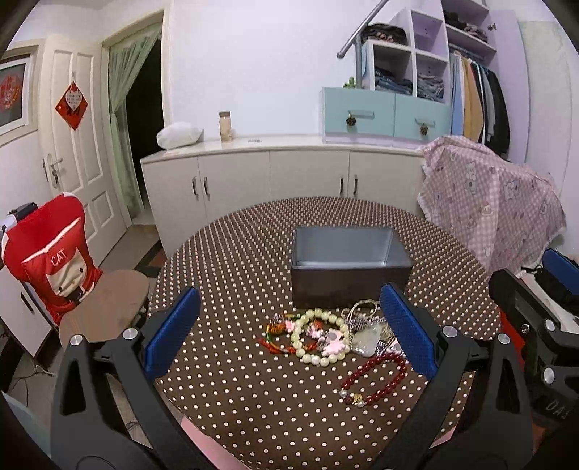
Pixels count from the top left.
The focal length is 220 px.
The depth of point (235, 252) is 0.374 m.
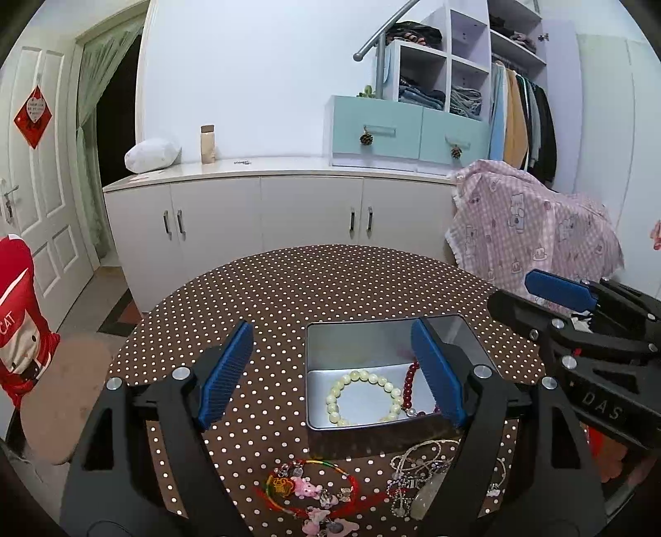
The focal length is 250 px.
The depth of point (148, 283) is 1.001 m.
